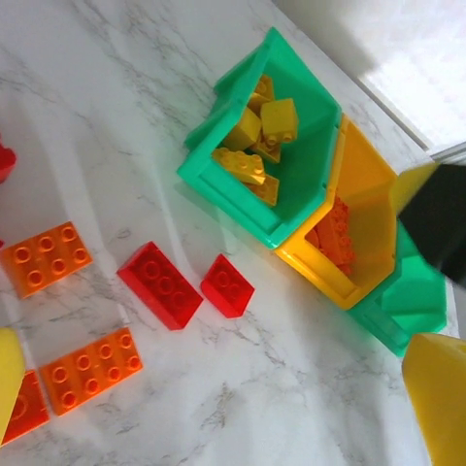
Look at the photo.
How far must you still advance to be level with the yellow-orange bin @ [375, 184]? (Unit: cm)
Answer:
about 37.6 cm
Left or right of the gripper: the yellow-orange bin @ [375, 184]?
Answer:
right
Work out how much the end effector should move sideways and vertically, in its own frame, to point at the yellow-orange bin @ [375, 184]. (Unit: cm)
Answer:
20.1 cm to the right and 11.0 cm down
